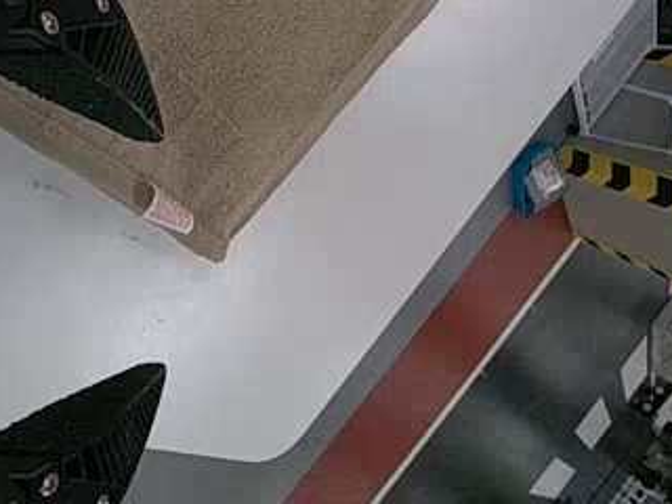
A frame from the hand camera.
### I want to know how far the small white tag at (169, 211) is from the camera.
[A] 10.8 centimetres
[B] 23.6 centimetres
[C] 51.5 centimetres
[B] 23.6 centimetres

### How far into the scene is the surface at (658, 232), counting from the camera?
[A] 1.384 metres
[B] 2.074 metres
[B] 2.074 metres

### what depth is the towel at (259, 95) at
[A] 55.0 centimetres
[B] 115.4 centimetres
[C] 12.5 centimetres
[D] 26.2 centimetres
[D] 26.2 centimetres

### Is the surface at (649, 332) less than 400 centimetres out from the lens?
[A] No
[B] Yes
[A] No

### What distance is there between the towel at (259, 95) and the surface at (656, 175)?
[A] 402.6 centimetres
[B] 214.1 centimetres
[B] 214.1 centimetres

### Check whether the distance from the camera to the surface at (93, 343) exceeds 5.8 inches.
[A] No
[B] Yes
[B] Yes

